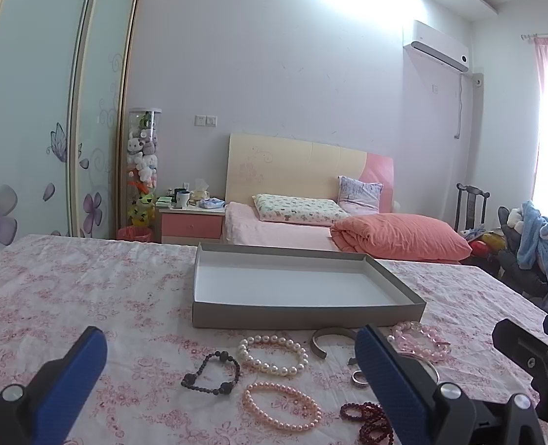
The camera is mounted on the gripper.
> Depth-wise, which is further back, pixel (202,183) or pixel (324,347)?
1) pixel (324,347) 2) pixel (202,183)
2
> How far into the scene is pixel (269,219), counting from the camera?
1) 355 centimetres 2) 199 centimetres 3) 633 centimetres 4) 111 centimetres
2
> Who is nearer to the camera, pixel (267,203) or pixel (42,90)?
1) pixel (42,90) 2) pixel (267,203)
1
> In terms of distance to the camera, which is greater: pixel (298,287) or pixel (334,27)?
1) pixel (334,27) 2) pixel (298,287)
1
> What's the spatial distance between pixel (269,219) and pixel (298,287)?
1) 335 centimetres 2) 70 centimetres 3) 154 centimetres
3
